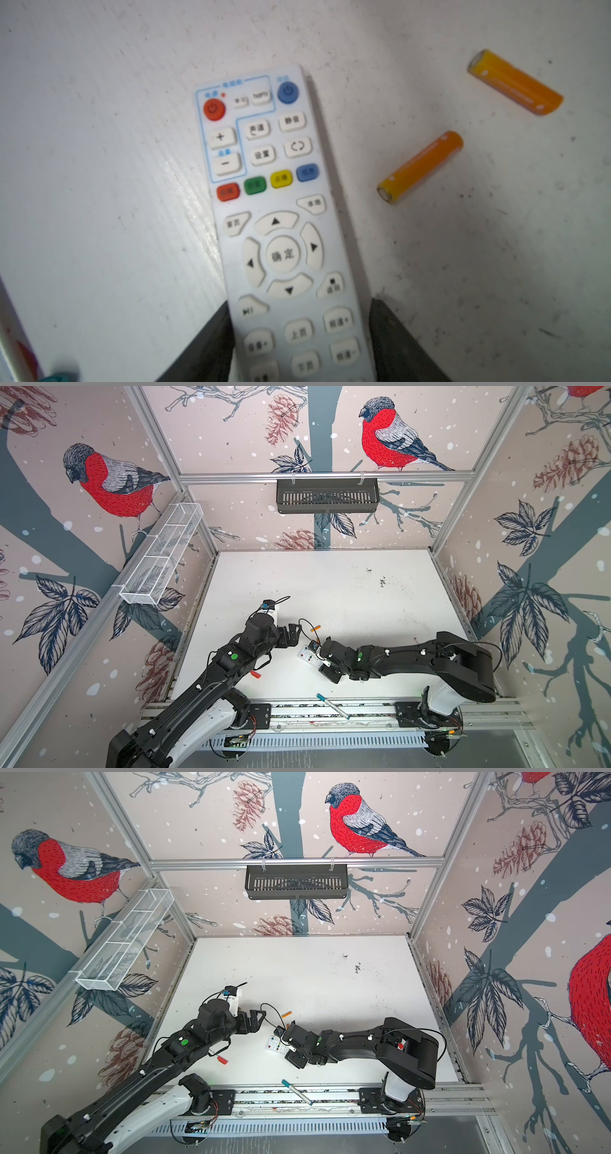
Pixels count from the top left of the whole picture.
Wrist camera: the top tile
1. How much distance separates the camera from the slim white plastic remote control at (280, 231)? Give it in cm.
About 8.1 centimetres.
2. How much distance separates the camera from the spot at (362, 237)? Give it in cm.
About 10.2 centimetres.
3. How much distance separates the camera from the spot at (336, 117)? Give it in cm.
About 10.6 centimetres.
